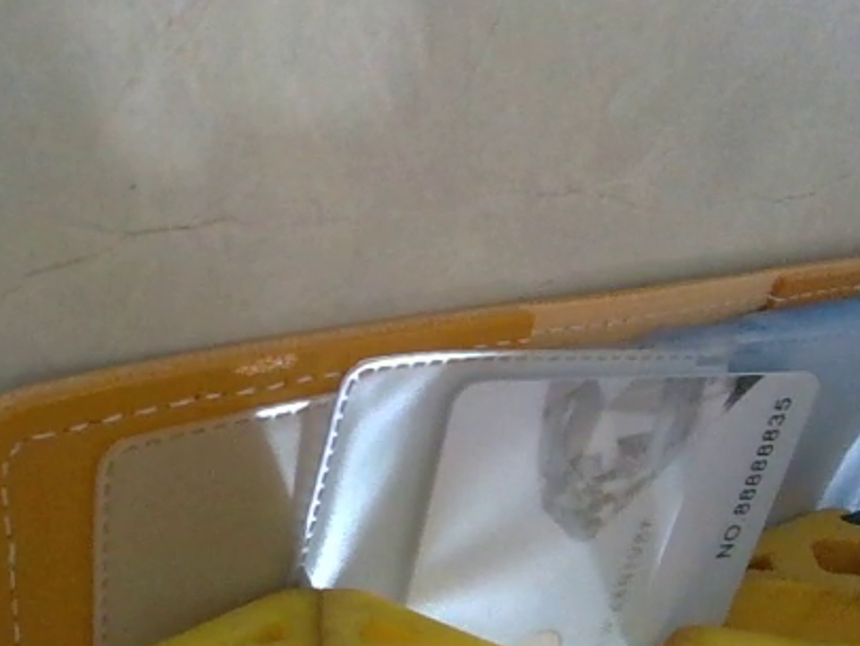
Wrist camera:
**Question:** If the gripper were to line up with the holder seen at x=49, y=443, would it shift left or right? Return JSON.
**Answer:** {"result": "left"}

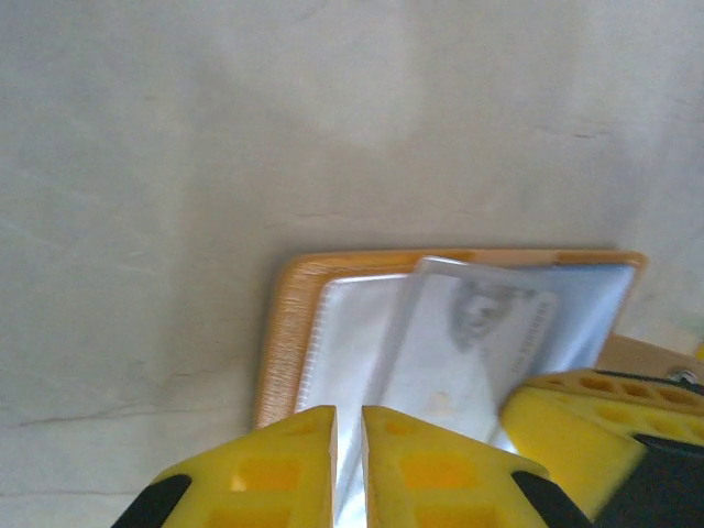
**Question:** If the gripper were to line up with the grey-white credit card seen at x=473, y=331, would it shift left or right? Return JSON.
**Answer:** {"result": "right"}

